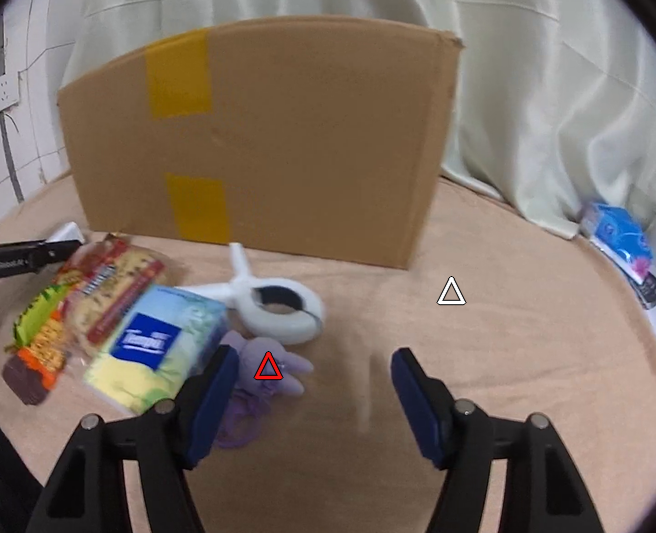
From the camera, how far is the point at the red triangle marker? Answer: The distance between the lens and the point at the red triangle marker is 11.1 cm.
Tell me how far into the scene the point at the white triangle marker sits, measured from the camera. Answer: Measured from the camera, the point at the white triangle marker is 18.7 cm away.
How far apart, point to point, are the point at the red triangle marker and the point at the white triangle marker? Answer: The distance from the point at the red triangle marker to the point at the white triangle marker is 13.8 cm.
